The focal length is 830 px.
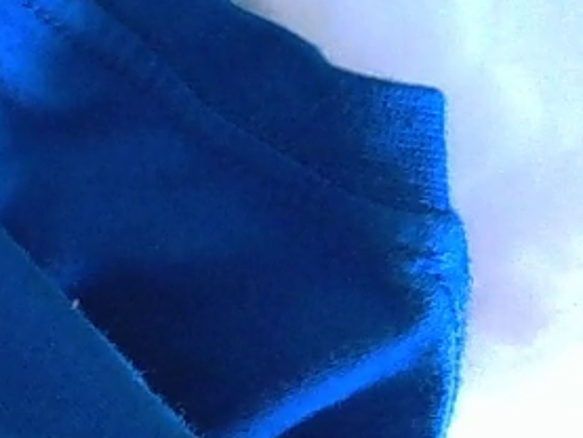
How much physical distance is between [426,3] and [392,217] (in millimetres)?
32

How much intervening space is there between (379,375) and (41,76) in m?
0.069

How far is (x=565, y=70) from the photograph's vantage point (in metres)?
0.122

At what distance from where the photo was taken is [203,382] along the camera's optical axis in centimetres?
12.3

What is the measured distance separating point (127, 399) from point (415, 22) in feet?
0.224

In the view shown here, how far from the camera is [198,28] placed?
12.7 cm

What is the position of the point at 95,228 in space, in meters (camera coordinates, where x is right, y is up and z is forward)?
(-0.031, -0.001, 0.128)

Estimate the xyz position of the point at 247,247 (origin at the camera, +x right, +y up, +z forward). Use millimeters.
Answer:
(-7, -4, 127)

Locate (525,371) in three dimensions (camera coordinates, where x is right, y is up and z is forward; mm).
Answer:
(36, -24, 133)

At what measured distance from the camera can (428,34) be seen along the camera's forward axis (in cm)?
12.4

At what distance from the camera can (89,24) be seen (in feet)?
0.409

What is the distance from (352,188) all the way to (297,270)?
1.5cm

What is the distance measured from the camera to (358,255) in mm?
124

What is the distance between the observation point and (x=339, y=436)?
12.2 cm

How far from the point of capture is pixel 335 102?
0.125 meters

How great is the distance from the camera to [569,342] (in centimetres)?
13.0

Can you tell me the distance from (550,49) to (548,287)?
0.115 feet

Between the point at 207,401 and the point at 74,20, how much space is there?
61mm
